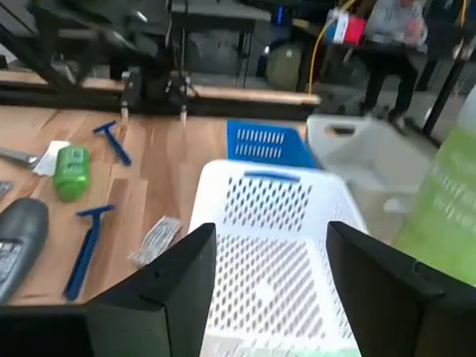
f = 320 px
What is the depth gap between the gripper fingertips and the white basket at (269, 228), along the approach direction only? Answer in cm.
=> 23.8
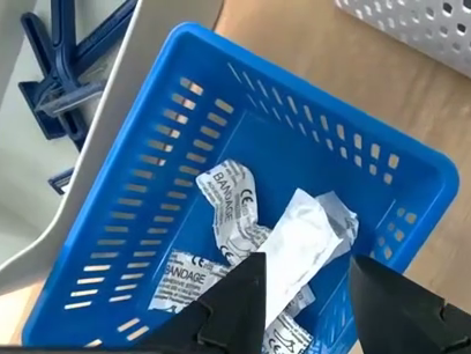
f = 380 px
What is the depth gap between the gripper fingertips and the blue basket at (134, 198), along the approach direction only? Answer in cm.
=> 6.0
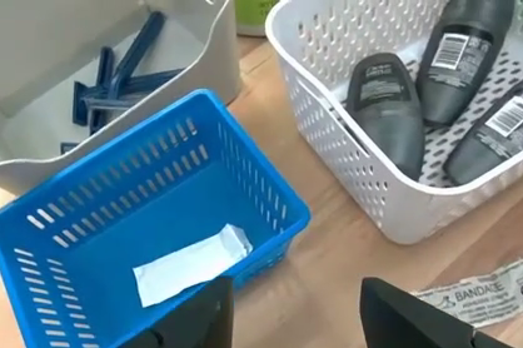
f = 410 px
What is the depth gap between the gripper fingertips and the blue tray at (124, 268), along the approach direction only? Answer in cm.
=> 14.5
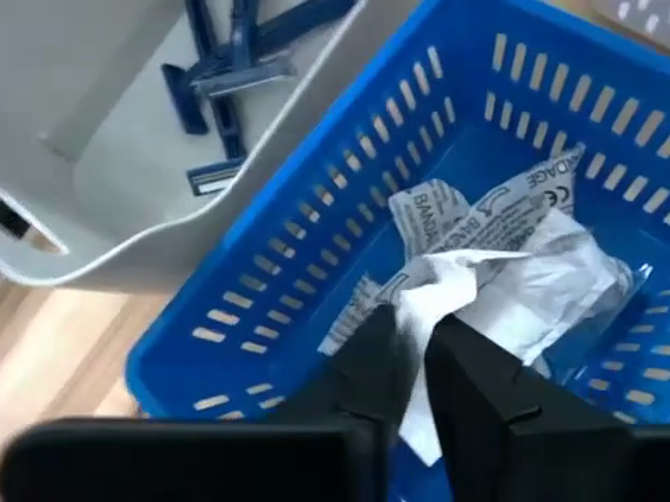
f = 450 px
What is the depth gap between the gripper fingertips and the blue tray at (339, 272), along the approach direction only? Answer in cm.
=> 6.3
